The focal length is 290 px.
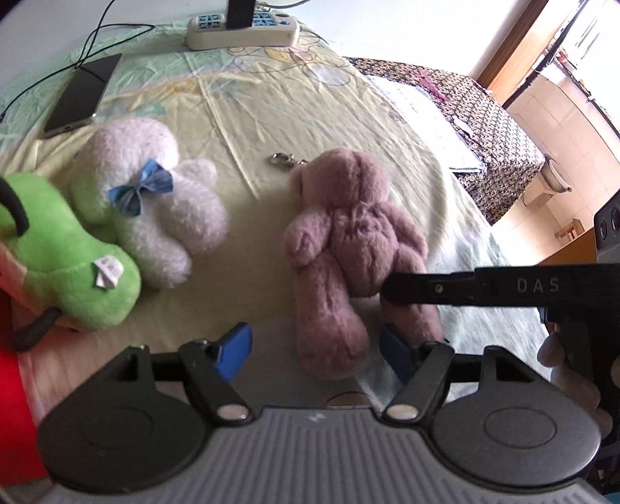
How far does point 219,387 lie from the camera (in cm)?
7.1

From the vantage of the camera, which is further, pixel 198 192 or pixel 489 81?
pixel 489 81

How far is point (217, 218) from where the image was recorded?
16.0 cm

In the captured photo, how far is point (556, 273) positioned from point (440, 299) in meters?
0.062

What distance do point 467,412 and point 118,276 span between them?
0.486 feet

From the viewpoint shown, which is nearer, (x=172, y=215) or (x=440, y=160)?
(x=172, y=215)

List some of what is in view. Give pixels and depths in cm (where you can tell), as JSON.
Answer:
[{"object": "phone", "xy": [83, 95]}, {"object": "green plush", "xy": [73, 267], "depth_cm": 10.0}, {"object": "white plush", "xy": [154, 193], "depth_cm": 14.7}, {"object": "power strip", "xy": [244, 33], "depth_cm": 30.0}]

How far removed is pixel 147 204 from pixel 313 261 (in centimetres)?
10.3

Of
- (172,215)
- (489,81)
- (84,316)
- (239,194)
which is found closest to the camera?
(84,316)

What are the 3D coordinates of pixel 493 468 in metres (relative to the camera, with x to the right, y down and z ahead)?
(0.034, 0.040, 0.037)

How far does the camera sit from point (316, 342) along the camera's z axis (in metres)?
0.143

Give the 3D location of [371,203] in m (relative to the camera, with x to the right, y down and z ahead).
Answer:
(0.031, -0.034, 0.170)

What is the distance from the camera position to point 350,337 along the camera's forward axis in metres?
0.143

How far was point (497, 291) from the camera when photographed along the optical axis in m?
0.115

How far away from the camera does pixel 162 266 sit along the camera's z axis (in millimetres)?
145

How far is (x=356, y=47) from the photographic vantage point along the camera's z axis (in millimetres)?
620

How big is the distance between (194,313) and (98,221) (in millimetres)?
86

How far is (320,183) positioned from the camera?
0.577 ft
